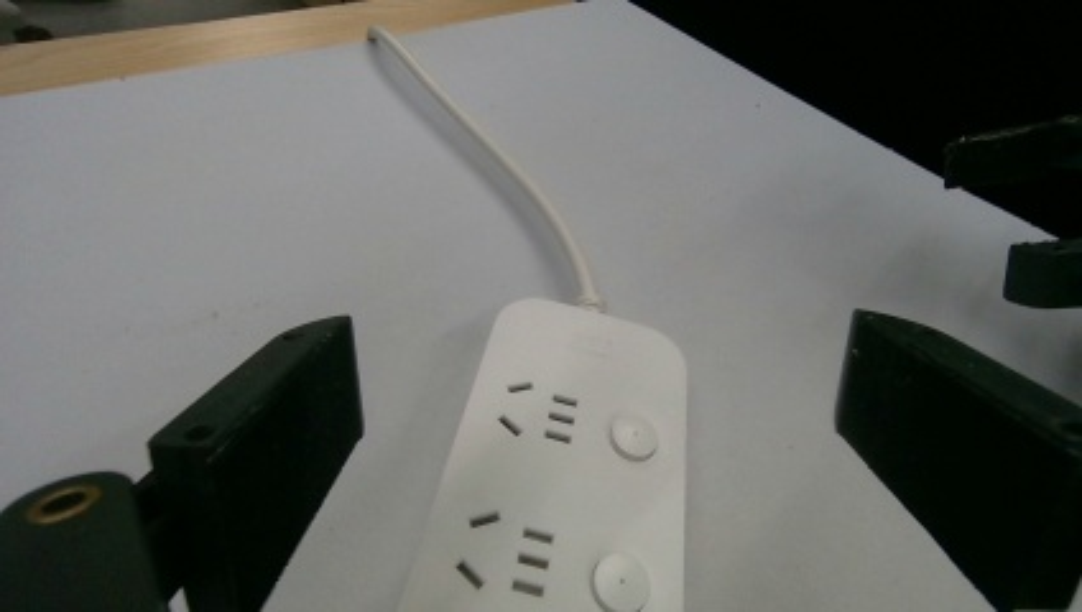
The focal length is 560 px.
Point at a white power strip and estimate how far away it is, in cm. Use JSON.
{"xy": [555, 536], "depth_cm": 14.1}
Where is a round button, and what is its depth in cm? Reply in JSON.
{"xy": [621, 580], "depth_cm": 13.6}
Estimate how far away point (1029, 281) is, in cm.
18.1
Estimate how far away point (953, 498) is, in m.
0.07
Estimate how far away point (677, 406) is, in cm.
17.5
